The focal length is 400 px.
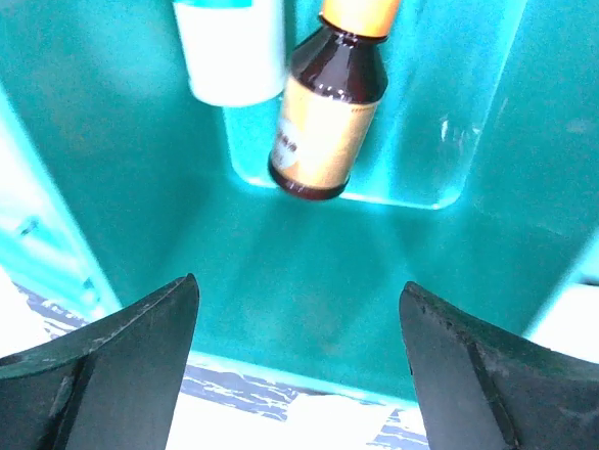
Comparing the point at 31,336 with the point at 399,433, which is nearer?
the point at 399,433

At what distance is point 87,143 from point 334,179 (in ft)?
0.35

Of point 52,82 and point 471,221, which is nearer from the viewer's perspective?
point 52,82

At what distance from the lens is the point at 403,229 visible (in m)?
0.23

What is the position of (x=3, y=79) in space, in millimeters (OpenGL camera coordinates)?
(-78, 39, -106)

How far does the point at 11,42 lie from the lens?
107 millimetres

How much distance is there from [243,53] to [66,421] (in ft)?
0.47

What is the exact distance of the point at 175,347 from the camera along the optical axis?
12.3cm

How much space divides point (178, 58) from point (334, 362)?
0.498 ft

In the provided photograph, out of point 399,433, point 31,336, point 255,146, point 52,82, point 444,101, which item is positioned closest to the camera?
point 52,82

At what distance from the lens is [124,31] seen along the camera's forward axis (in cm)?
14.5

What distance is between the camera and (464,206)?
0.746ft

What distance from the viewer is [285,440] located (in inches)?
22.09

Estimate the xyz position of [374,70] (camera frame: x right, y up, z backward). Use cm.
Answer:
(3.0, 6.2, -16.2)

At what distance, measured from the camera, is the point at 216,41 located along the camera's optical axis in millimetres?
160

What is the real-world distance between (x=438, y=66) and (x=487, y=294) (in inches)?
4.27

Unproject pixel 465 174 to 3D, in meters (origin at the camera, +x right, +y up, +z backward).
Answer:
(0.093, 0.028, -0.225)

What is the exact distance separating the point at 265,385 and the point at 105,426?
43.3 cm

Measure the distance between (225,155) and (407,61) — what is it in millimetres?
118

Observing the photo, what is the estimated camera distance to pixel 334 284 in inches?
8.16

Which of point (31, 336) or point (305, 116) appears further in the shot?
point (31, 336)

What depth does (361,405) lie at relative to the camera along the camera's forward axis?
45.9 cm

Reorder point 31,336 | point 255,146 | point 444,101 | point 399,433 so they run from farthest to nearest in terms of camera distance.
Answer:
point 31,336, point 399,433, point 255,146, point 444,101
